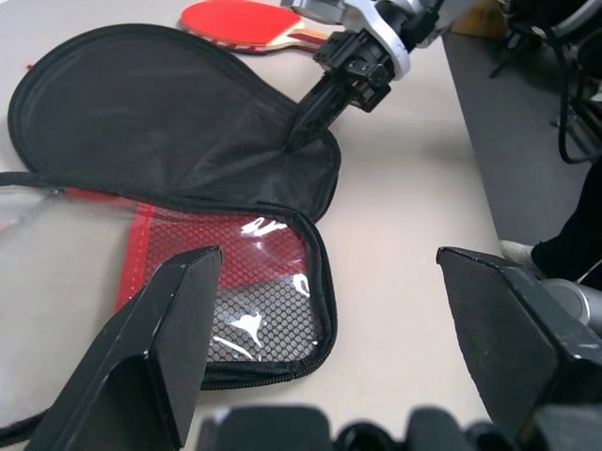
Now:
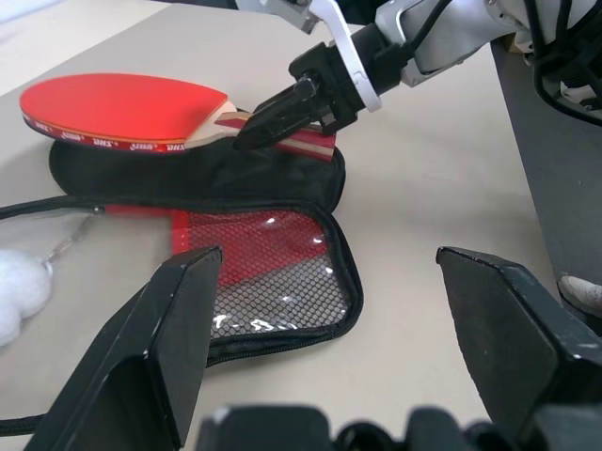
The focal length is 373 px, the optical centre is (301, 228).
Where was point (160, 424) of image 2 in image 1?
on the gripper
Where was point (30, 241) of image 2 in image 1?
out of view
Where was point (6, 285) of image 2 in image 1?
out of view
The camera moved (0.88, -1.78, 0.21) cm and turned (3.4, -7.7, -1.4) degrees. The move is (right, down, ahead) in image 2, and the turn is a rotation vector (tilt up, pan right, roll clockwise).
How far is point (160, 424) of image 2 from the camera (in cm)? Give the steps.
Same point in image 1: it moves with the camera, so can't triangulate
Depth ≈ 6.5 cm
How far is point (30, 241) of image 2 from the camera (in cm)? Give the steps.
Same point in image 1: out of view, so can't triangulate
Depth ≈ 27.8 cm
